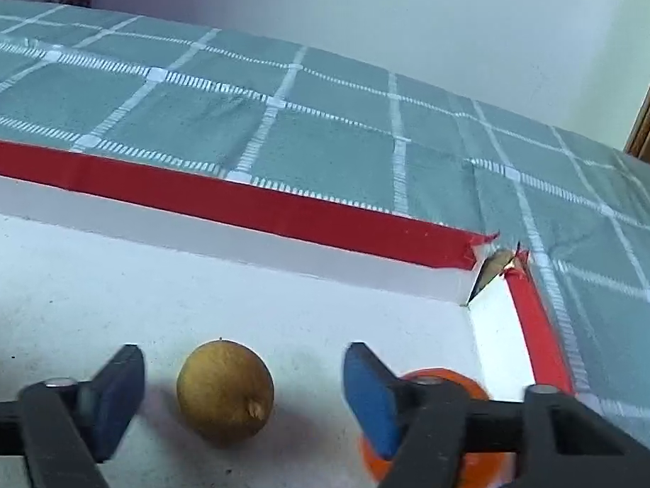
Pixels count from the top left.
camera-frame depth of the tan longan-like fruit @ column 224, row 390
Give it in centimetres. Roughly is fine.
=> ~15 cm
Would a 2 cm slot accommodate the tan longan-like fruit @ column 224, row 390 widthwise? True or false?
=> false
